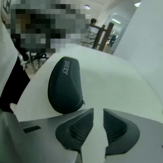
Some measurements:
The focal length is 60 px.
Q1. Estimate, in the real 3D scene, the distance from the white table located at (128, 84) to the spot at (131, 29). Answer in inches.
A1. 30 in.

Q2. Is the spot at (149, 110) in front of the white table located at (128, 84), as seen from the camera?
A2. Yes.

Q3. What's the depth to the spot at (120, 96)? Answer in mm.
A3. 186 mm.

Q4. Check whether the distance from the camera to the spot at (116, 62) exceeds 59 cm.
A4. No.

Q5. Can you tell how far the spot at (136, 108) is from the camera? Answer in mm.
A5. 152 mm.

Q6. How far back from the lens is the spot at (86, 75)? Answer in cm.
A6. 24 cm.

